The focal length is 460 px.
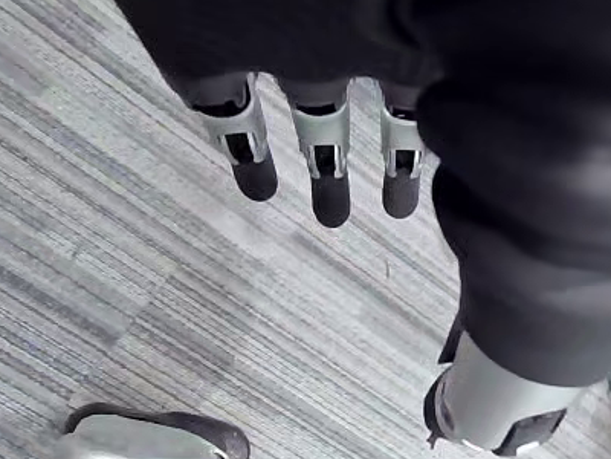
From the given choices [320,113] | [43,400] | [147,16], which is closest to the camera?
[147,16]

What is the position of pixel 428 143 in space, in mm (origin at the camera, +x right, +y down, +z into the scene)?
(19, -13, 72)

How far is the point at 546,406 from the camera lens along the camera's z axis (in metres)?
0.099

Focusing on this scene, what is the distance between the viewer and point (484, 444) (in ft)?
0.409

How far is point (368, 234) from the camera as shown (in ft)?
2.065

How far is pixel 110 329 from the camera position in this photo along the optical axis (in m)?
0.551

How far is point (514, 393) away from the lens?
97 mm

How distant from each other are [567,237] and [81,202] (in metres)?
0.596

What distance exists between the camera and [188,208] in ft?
1.960

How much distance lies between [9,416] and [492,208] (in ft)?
1.920

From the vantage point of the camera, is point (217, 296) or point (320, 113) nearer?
point (320, 113)

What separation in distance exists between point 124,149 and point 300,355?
12.68 inches

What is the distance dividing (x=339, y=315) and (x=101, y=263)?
0.919 feet

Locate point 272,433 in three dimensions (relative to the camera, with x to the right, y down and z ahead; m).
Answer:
(-0.039, 0.244, 0.546)

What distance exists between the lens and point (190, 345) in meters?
0.557

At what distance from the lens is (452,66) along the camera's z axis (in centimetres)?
6.2

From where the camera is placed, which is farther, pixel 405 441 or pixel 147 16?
pixel 405 441

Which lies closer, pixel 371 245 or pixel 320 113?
pixel 320 113

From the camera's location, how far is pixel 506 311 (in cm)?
7.8

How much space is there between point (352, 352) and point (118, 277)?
0.286 meters

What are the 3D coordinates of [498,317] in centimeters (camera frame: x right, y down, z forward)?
(3.6, 1.6, 8.1)

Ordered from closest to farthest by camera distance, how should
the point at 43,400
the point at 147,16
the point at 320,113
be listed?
1. the point at 147,16
2. the point at 320,113
3. the point at 43,400

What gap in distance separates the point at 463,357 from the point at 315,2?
0.265 ft
